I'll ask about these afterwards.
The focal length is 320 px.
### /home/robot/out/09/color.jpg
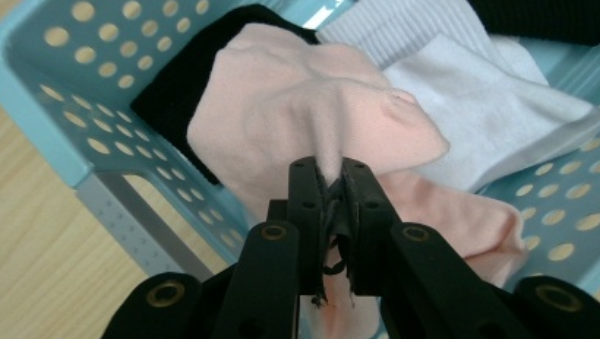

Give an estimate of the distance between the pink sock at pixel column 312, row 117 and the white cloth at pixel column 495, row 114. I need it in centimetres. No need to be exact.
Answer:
11 centimeters
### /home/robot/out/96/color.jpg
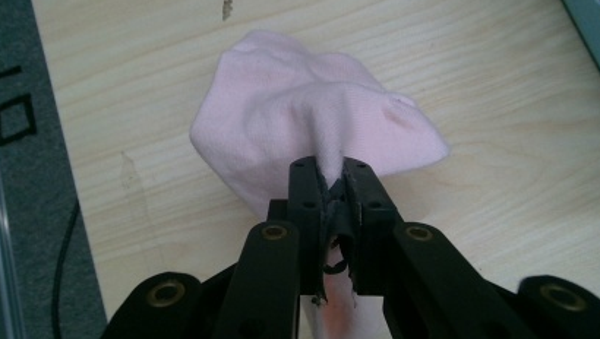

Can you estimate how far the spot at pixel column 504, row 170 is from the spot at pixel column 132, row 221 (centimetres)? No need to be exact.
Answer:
20 centimeters
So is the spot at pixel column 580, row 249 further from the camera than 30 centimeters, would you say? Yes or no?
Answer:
No
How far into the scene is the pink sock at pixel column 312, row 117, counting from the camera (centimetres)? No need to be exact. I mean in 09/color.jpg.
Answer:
10 centimeters
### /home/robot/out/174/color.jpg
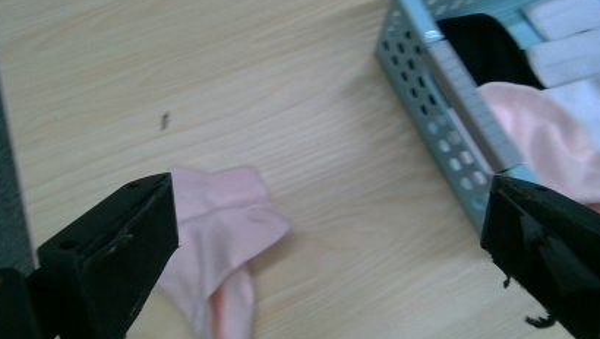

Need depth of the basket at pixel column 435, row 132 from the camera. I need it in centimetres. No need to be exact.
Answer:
23 centimeters
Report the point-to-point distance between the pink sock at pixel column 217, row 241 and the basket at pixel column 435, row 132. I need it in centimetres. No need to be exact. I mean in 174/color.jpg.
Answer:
17 centimeters
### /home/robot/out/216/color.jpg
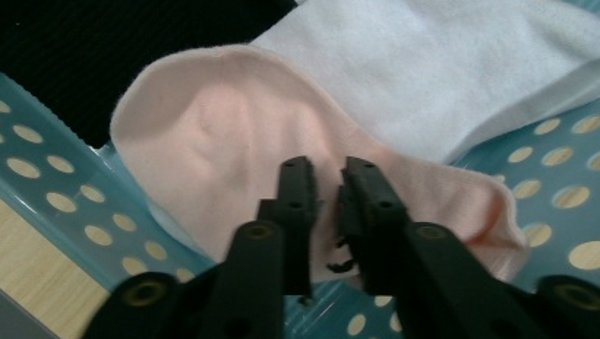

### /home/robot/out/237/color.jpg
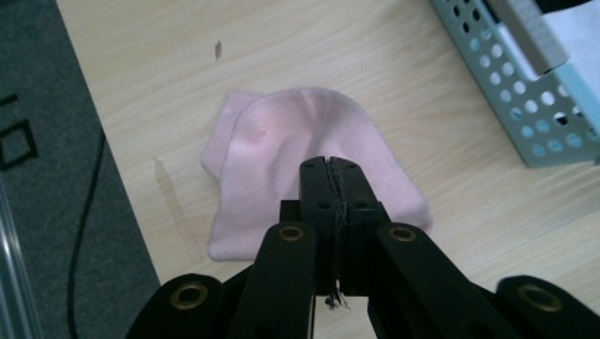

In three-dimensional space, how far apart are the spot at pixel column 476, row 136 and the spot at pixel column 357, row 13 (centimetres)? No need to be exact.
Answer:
14 centimeters
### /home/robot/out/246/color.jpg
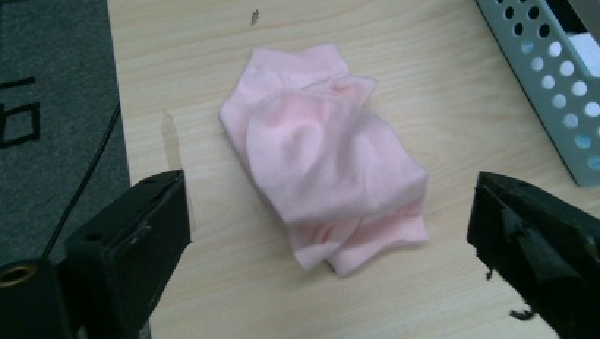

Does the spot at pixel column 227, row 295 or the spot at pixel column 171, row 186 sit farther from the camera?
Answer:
The spot at pixel column 227, row 295
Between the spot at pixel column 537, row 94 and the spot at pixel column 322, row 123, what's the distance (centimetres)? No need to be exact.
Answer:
16 centimeters
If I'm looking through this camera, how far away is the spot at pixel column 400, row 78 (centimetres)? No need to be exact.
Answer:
24 centimeters
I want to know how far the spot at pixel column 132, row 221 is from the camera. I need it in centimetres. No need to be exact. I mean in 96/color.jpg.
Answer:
17 centimeters
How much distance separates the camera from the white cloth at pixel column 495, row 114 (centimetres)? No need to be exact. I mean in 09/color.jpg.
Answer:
16 centimeters
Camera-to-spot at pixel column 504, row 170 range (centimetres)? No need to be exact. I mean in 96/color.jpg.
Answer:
17 centimeters
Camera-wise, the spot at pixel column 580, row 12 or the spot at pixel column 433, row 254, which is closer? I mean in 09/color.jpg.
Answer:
The spot at pixel column 433, row 254
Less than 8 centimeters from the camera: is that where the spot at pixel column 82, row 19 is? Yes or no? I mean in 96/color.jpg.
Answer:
No
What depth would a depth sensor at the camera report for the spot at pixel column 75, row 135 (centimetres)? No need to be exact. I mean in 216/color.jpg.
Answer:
12 centimeters
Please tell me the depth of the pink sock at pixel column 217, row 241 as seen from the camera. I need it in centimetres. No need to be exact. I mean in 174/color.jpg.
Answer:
22 centimeters
